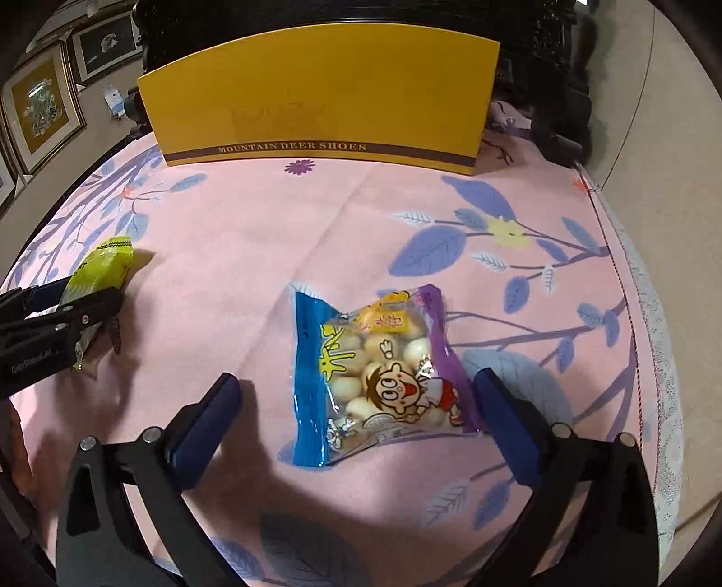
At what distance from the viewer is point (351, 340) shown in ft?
0.35

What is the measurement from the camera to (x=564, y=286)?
141mm

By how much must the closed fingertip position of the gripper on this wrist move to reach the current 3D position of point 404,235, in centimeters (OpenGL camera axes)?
(2.7, 7.3, -3.3)

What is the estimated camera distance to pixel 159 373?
11.2 centimetres

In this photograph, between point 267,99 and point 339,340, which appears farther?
point 267,99

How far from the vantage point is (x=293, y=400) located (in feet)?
0.36

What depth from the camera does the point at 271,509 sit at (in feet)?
0.27

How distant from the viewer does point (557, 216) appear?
18.2cm

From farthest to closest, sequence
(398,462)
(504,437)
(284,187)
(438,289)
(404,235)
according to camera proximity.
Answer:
(284,187)
(404,235)
(438,289)
(398,462)
(504,437)

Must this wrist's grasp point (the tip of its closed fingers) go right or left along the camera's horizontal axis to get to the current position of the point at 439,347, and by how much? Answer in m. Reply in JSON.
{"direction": "right", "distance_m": 0.031}

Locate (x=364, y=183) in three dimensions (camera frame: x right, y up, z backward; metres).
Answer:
(0.005, 0.083, -0.194)

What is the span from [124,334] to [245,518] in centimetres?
12.7

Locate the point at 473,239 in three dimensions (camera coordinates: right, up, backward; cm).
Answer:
(7.2, 3.5, -16.1)

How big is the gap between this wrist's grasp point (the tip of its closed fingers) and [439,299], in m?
0.05

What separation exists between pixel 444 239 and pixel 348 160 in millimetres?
117

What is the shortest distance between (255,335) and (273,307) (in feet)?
0.06

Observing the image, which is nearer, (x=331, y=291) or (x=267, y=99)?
(x=331, y=291)

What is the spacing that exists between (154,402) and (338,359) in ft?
0.32

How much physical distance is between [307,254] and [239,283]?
4.2 centimetres

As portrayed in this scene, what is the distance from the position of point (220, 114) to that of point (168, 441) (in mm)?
249

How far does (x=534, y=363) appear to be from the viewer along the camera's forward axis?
0.12 m

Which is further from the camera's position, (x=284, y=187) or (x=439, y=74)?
(x=284, y=187)

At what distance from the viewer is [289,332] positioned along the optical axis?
127 mm

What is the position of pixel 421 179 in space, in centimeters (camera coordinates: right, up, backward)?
(4.9, 9.1, -19.9)

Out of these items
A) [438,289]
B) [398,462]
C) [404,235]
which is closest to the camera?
[398,462]

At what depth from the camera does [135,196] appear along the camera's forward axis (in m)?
0.21

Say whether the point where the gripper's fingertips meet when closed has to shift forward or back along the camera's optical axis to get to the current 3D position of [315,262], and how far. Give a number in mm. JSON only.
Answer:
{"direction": "forward", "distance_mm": 21}
